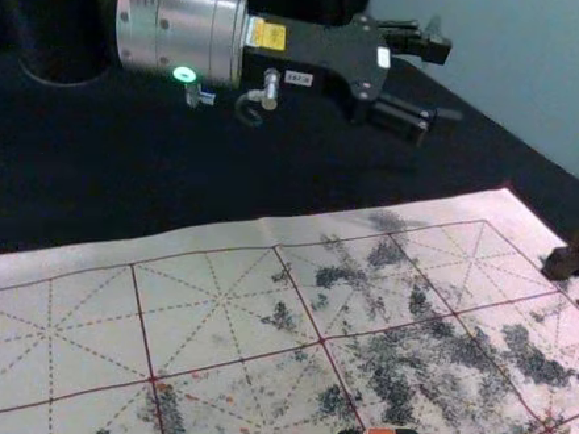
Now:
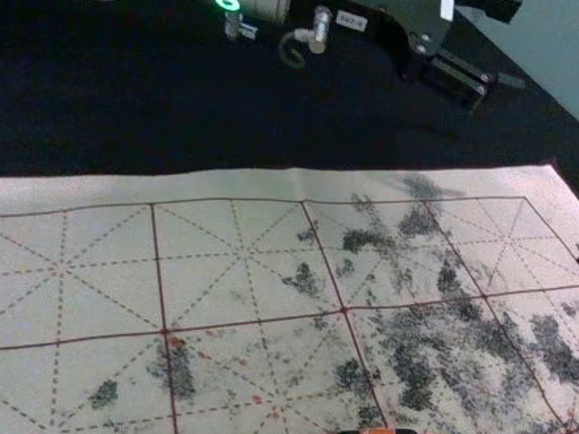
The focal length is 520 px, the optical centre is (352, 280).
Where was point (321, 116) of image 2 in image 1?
[286, 168]
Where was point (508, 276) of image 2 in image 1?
[476, 293]
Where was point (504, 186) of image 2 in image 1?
[464, 211]
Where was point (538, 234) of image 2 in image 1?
[501, 252]
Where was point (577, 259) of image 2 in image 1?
[540, 270]
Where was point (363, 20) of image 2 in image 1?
[309, 76]
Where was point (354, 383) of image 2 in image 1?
[337, 407]
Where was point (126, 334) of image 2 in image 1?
[116, 385]
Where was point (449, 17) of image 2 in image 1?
[386, 65]
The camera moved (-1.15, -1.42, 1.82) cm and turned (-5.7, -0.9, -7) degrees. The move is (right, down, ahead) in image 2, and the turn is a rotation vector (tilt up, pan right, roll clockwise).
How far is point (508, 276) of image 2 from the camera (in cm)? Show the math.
Same point in image 1: (476, 293)
Lens distortion: small
Without the rotation = (476, 293) rotated by (5.7, 0.9, 7) degrees = (485, 257)
Parallax in x = 485 − 508 = -23 px
Pixels from centre = 485 − 352 = 133 px
Depth = (focal length × move right − pixels from centre × move ahead) / parallax = (520 × (-1.15) − 133 × 1.82) / (-23) = (-598 − 242.06) / (-23) = -840.06 / (-23) = 36.5 cm
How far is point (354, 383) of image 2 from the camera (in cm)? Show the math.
Same point in image 1: (337, 407)
Lens distortion: small
Without the rotation = (337, 407) rotated by (5.7, 0.9, 7) degrees = (333, 351)
Parallax in y = 351 − 383 = -32 px
Pixels from centre = 351 − 280 = 71 px
Depth = (focal length × move down − pixels from centre × move ahead) / parallax = (520 × (-1.42) − 71 × 1.82) / (-32) = (-738.4 − 129.22) / (-32) = -867.62 / (-32) = 27.1 cm
